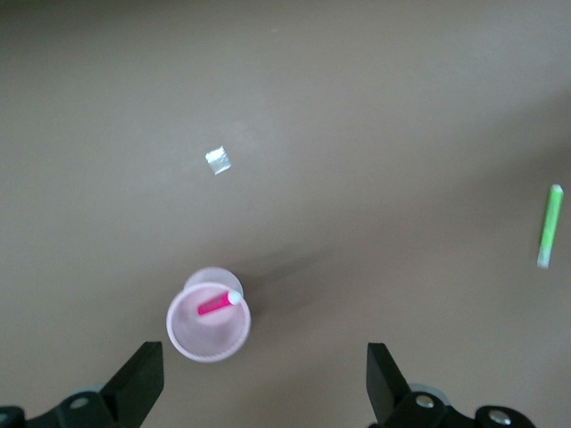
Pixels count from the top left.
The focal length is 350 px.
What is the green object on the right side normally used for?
Writing or drawing
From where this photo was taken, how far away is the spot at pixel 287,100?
The spot at pixel 287,100 sits about 18.5 inches away.
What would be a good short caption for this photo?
Pink marker in a cup, green marker nearby
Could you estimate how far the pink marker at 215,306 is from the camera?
I'd say 17.5 inches.
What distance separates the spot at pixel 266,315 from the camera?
The camera is 19.6 inches from the spot at pixel 266,315.
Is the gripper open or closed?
The gripper is open.
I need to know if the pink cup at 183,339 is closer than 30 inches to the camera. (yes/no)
yes
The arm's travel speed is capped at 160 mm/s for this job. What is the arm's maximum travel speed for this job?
160 mm/s
